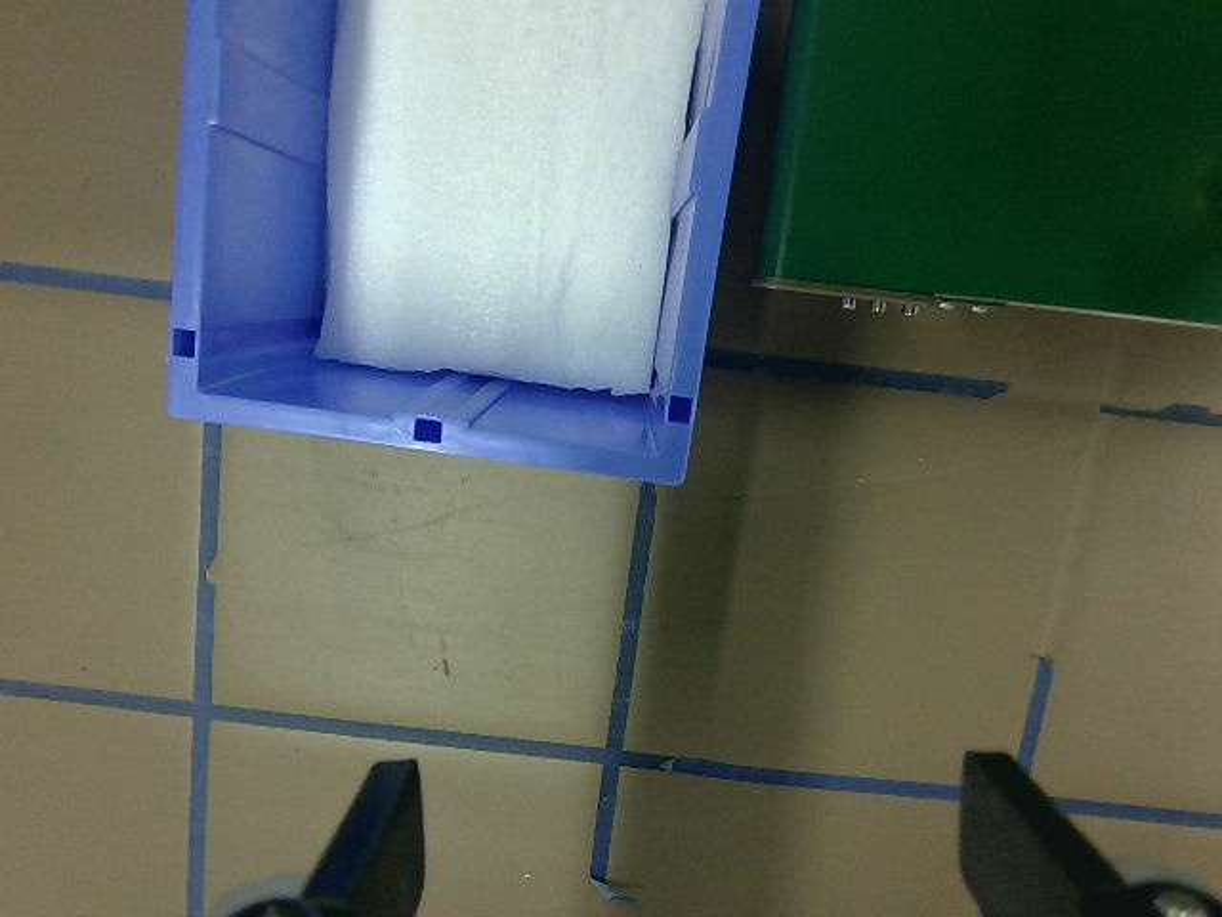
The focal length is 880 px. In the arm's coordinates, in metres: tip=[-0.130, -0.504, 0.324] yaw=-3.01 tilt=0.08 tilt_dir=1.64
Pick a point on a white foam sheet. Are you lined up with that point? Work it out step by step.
White foam sheet: at (506, 132)
Going straight down, the gripper lands at: (642, 455)
Gap right in the picture ≈ -0.065 m
Gap up in the picture ≈ 0.161 m
Picture right, in the arm's axes = (cos(yaw), sin(yaw)) = (cos(-3.01), sin(-3.01)) = (-0.991, -0.131)
Picture up, in the arm's axes = (-sin(yaw), cos(yaw)) = (0.131, -0.991)
Move = gap right · picture right + gap up · picture up = -0.065 · (-0.991, -0.131) + 0.161 · (0.131, -0.991) = (0.086, -0.151) m
Goal = tip + move = (-0.130, -0.504) + (0.086, -0.151) = (-0.044, -0.655) m
Distance to move = √(0.086² + (-0.151)²) = 0.174 m
Lined up (within 0.02 m)? 0.174 ≥ 0.02, so no
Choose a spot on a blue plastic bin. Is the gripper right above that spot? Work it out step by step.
Blue plastic bin: at (252, 182)
Going straight down, the gripper lands at: (642, 455)
Gap right in the picture ≈ -0.159 m
Gap up in the picture ≈ 0.131 m
Picture right, in the arm's axes = (cos(yaw), sin(yaw)) = (cos(-3.01), sin(-3.01)) = (-0.991, -0.131)
Picture up, in the arm's axes = (-sin(yaw), cos(yaw)) = (0.131, -0.991)
Move = gap right · picture right + gap up · picture up = -0.159 · (-0.991, -0.131) + 0.131 · (0.131, -0.991) = (0.175, -0.109) m
Goal = tip + move = (-0.130, -0.504) + (0.175, -0.109) = (0.045, -0.613) m
Distance to move = √(0.175² + (-0.109)²) = 0.206 m
Lined up (within 0.02 m)? 0.206 ≥ 0.02, so no
